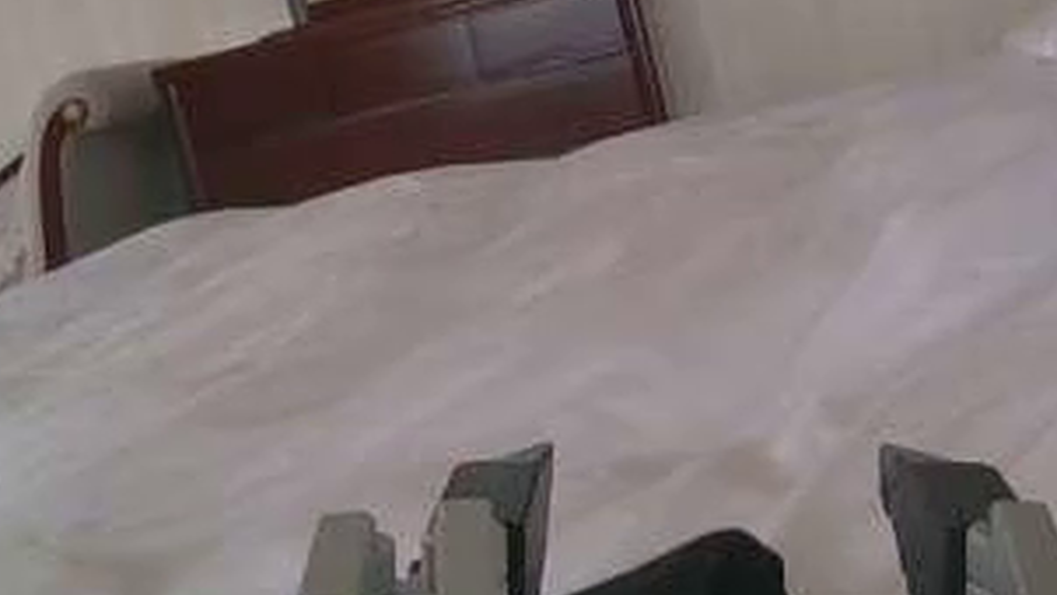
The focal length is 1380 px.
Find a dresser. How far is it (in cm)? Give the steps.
Pixel: (512, 64)
Edges: (173, 125), (648, 40)
Size in the image = sqrt((648 - 173)^2 + (125 - 40)^2) = 483 px
Physical size: about 115.3 cm
Depth = focal length * physical size / size in the image = 1380 * 115.3 / 483 = 329.4 cm
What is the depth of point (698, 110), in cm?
363.8
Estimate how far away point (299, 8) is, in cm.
362.9
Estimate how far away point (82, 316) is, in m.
1.24
